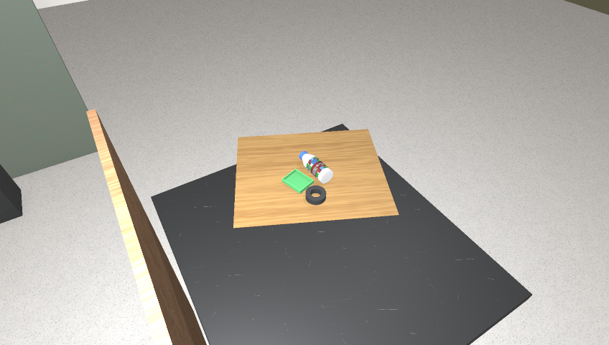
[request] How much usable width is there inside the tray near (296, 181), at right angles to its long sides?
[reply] roughly 57 millimetres
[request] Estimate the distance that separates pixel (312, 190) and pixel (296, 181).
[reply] roughly 72 millimetres
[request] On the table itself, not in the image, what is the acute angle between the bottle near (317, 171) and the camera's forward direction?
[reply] roughly 36 degrees
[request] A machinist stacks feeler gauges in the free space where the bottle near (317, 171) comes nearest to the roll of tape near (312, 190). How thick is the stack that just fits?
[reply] roughly 18 millimetres
